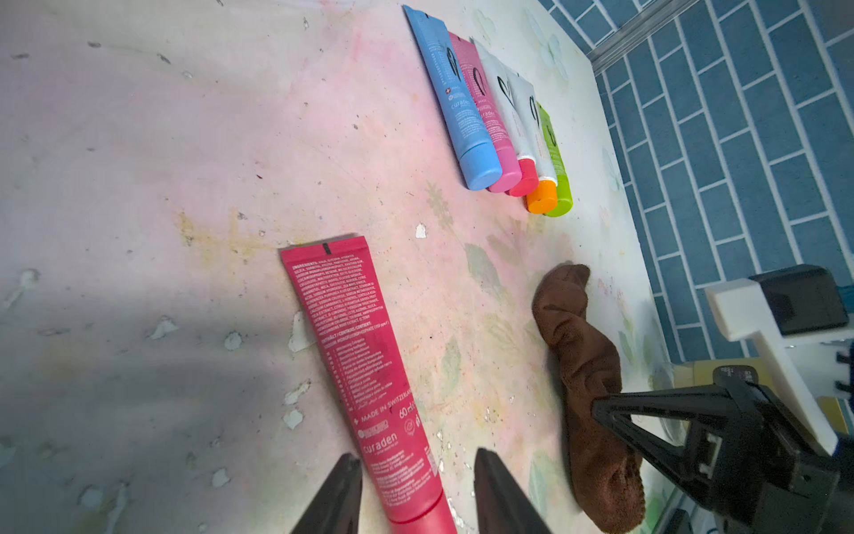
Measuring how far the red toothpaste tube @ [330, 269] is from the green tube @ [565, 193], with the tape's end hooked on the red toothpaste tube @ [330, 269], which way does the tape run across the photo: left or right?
right
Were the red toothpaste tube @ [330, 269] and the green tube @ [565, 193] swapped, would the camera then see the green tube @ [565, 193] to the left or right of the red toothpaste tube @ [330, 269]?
left
